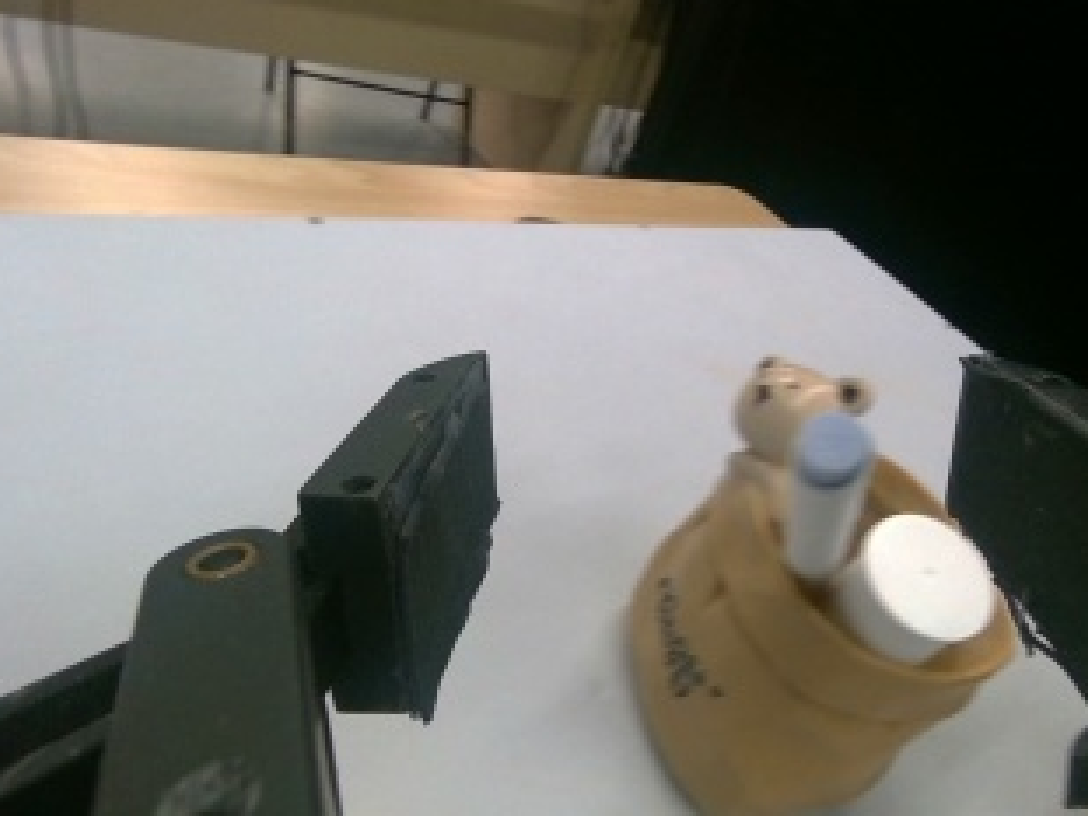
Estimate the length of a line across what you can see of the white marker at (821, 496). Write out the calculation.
True span ≈ 1.2 cm
Edge pixels: (787, 491), (863, 504)
Apparent span = √((863 − 787)² + (504 − 491)²) = 77 px
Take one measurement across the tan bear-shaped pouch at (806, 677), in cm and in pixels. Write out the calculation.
True span ≈ 8.1 cm
Edge pixels: (636, 585), (913, 735)
Apparent span = √((913 − 636)² + (735 − 585)²) = 315 px
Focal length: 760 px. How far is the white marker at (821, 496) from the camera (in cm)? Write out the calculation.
Depth = focal length × true span ÷ apparent span = 760 × 1.2 ÷ 77 = 11.8 cm
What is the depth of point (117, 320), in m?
0.255
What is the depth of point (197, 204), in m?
0.356
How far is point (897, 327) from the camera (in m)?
0.497
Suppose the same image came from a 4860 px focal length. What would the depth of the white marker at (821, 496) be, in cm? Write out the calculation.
Depth = focal length × true span ÷ apparent span = 4860 × 1.2 ÷ 77 = 75.7 cm
